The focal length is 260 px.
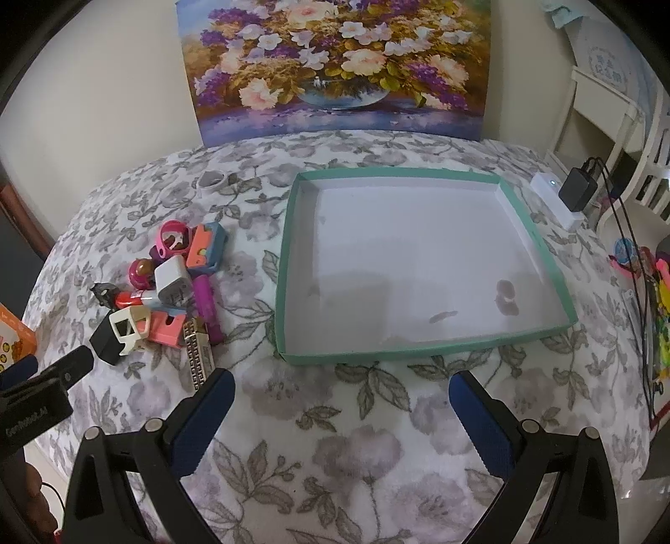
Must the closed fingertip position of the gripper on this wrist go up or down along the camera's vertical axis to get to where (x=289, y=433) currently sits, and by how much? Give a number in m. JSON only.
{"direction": "down", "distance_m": 0.073}

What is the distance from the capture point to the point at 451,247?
0.856ft

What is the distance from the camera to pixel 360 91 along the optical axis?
0.362 metres

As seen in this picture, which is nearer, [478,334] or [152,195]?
[478,334]

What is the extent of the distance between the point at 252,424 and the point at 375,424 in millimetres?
100

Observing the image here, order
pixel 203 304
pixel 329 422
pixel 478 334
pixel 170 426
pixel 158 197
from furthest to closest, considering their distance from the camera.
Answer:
1. pixel 158 197
2. pixel 203 304
3. pixel 478 334
4. pixel 329 422
5. pixel 170 426

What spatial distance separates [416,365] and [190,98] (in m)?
0.651

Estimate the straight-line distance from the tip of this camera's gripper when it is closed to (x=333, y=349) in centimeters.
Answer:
8.6

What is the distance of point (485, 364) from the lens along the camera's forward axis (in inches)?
7.84

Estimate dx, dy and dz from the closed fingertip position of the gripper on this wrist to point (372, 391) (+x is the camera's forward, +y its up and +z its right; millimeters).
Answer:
(67, -41, 25)

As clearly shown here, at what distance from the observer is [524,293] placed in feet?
0.749

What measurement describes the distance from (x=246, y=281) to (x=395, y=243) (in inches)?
6.40

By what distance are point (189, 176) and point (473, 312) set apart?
50.2 cm

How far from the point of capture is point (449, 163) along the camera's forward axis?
344 mm

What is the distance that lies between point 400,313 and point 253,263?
0.530 feet

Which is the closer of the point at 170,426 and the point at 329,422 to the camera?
the point at 170,426

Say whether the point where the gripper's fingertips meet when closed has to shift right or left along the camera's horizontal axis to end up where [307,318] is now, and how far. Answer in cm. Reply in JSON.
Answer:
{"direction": "left", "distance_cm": 3.0}

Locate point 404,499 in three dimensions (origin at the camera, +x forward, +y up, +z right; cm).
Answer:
(14.8, -15.7, 5.0)

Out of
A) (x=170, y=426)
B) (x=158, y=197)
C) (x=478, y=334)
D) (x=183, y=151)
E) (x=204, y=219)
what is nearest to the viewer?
(x=170, y=426)

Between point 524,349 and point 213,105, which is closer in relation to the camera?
point 524,349

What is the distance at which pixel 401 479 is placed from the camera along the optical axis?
0.157m

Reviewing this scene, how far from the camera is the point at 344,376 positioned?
0.670 feet

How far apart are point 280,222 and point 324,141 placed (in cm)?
22.0

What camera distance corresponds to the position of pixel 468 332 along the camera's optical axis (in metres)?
0.213

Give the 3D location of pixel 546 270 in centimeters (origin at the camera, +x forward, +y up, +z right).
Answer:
(22.8, 2.9, 24.1)

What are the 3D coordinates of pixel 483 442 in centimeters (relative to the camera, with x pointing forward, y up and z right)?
(7.1, -5.3, 5.1)

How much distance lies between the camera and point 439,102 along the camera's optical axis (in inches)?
14.12
